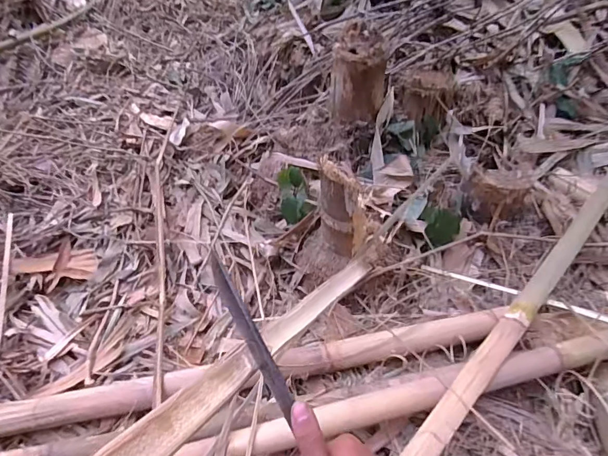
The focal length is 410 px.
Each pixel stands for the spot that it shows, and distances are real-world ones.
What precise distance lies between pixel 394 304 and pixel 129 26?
198.7 cm

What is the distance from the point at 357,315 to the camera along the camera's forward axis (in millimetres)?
759

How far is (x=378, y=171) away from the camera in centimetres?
90.2

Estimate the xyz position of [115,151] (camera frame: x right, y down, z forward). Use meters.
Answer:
(-0.562, -0.227, 1.220)

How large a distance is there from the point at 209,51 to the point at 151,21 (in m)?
0.772

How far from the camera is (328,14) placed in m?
1.465

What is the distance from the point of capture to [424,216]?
780mm

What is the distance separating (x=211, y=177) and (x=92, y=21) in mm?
1386

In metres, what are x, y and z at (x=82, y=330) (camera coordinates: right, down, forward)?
(-0.425, 0.196, 0.786)

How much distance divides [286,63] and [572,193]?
3.178 ft

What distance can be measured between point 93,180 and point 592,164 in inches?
48.56

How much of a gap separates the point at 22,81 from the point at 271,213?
47.70 inches

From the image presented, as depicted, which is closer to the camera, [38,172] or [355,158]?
[355,158]

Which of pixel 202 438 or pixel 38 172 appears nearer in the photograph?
pixel 202 438

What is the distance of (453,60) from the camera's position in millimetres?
1119

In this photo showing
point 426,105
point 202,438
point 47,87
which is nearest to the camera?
point 202,438

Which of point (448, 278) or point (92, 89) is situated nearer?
point (448, 278)

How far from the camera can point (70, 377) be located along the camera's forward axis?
0.703 metres

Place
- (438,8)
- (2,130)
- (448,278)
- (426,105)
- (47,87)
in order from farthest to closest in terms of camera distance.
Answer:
(47,87) → (2,130) → (438,8) → (426,105) → (448,278)

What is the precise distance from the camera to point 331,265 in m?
0.774

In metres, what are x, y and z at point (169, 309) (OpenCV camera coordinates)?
(-0.271, 0.166, 0.828)

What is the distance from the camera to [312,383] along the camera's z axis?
0.693 m

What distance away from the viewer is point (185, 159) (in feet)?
3.959
